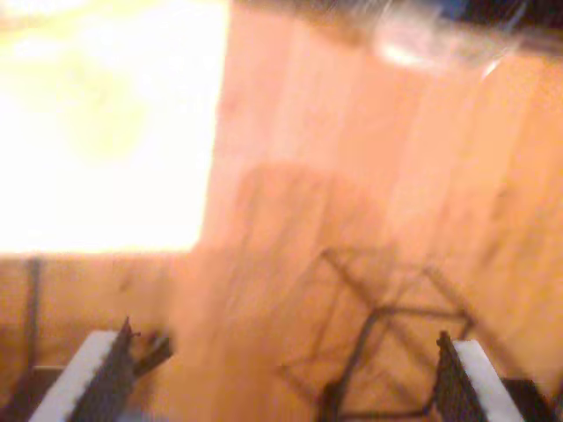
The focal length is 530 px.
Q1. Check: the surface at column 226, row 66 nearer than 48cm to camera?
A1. Yes.

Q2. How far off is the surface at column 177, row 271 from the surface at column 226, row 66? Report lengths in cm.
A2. Roughly 12.6cm.

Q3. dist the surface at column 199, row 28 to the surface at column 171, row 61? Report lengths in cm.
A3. Roughly 2.1cm.

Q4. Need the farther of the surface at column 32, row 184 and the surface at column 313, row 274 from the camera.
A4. The surface at column 313, row 274.

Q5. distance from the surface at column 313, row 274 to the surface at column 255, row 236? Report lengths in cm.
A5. Roughly 5.8cm.

